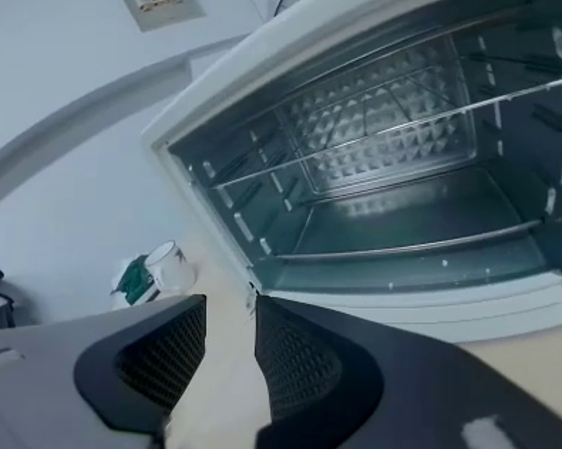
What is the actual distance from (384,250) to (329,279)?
69 mm

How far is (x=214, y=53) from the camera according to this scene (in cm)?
100.2

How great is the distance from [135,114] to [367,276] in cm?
124.0

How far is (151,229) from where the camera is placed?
3.383ft

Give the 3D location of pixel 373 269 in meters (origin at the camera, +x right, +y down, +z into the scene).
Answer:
(0.102, 0.050, 0.239)

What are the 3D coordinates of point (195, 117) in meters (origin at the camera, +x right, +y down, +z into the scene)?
(-0.061, -0.080, 0.137)

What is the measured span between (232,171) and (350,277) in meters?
0.18

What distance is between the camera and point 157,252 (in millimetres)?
404

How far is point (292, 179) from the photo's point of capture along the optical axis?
373 mm

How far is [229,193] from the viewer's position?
23.7cm

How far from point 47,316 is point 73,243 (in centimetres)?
45.5

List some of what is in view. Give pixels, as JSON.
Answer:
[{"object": "wire rack", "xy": [404, 137]}]

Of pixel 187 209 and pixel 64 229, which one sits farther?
pixel 64 229

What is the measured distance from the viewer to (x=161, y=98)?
0.94 m

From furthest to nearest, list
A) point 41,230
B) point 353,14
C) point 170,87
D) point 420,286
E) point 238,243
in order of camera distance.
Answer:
point 170,87, point 41,230, point 238,243, point 420,286, point 353,14

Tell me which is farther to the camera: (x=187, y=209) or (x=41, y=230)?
(x=41, y=230)

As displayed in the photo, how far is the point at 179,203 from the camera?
204mm

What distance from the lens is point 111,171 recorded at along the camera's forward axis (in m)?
0.85
